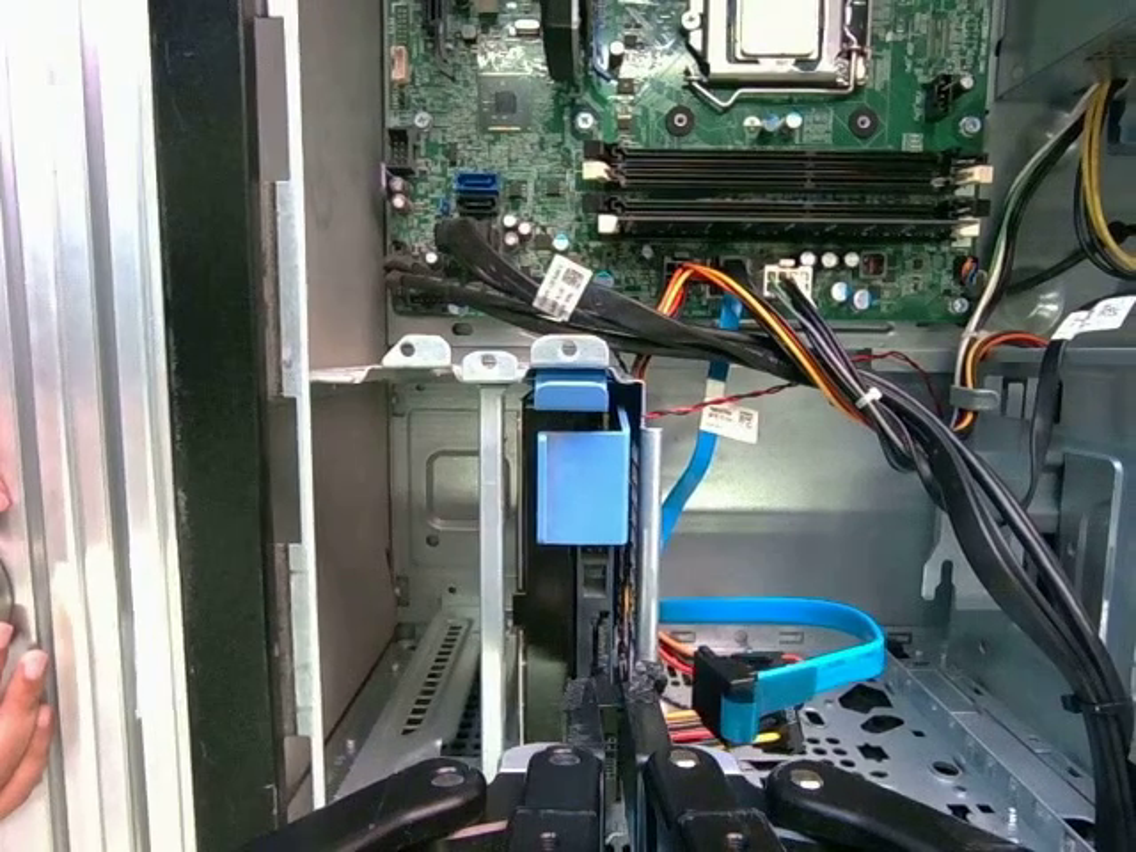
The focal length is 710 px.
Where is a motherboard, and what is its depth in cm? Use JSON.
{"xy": [632, 137], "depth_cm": 28.4}
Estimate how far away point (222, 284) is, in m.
0.14
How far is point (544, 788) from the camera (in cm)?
10.5
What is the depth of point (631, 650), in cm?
17.6
